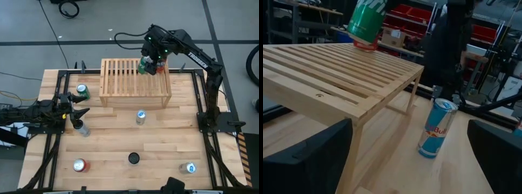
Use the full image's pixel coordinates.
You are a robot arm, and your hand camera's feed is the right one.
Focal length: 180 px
Q: What three-part shift, in the hand's frame, reaches the green can at (366,21) (millimeters)? No need to be exact.
A: 82 to the left / 84 up / 319 forward
